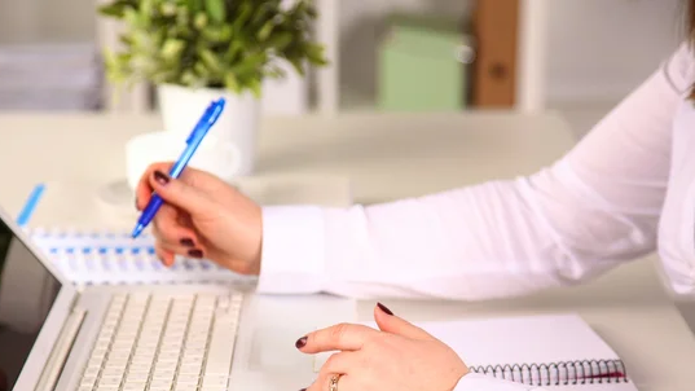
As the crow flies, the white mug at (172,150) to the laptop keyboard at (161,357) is 0.32 m.
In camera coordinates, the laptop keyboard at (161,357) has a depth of 1.33 m.
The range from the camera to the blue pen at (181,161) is 1.46 m.
